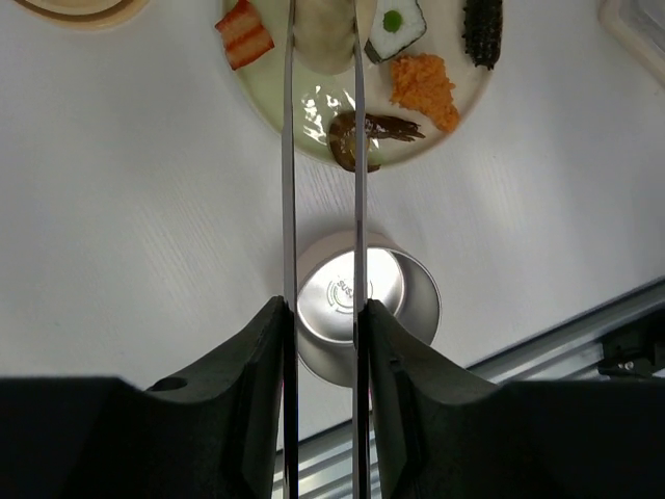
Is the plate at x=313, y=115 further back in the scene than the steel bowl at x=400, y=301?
Nope
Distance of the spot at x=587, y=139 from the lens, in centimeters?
Roughly 36.2cm
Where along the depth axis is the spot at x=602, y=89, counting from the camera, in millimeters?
Roughly 351mm
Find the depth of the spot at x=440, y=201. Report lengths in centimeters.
Roughly 35.2cm
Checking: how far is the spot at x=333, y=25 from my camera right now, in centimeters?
Roughly 17.2cm
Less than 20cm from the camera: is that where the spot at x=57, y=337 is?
Nope
